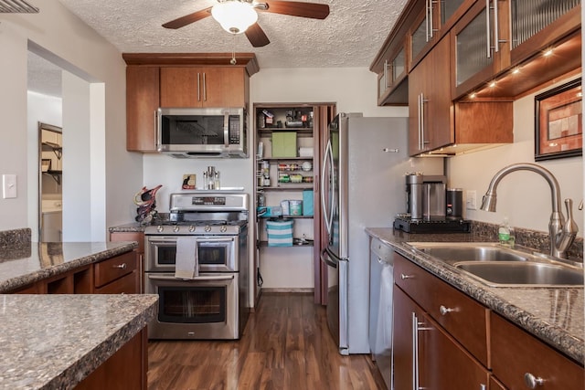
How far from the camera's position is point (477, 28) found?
142cm

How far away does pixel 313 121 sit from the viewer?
337 centimetres

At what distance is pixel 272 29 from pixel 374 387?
255 centimetres

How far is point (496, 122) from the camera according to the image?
1691mm

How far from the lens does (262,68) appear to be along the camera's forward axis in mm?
3309

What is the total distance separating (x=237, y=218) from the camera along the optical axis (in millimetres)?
3217

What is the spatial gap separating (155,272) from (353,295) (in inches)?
60.2

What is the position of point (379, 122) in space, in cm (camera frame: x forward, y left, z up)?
(231, -61, 51)

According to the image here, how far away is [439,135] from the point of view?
70.2 inches

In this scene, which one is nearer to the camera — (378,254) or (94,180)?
(378,254)

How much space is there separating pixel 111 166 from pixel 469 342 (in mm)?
2761

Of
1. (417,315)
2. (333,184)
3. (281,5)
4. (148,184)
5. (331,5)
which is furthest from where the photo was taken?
(148,184)

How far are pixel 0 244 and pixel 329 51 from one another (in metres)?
2.65

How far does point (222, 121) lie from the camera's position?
2.94m

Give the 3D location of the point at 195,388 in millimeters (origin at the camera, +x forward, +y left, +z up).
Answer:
(1964, 579, -1152)

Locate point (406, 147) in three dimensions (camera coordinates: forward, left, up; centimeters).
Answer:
(232, -80, 33)

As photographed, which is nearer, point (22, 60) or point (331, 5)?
point (22, 60)

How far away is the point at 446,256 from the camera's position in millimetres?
1619

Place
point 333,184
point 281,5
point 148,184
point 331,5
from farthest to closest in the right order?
point 148,184
point 333,184
point 331,5
point 281,5

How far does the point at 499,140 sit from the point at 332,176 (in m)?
1.20

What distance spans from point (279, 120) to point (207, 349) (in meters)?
2.36

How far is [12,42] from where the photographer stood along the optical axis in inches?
69.3

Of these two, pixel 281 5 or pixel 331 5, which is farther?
pixel 331 5
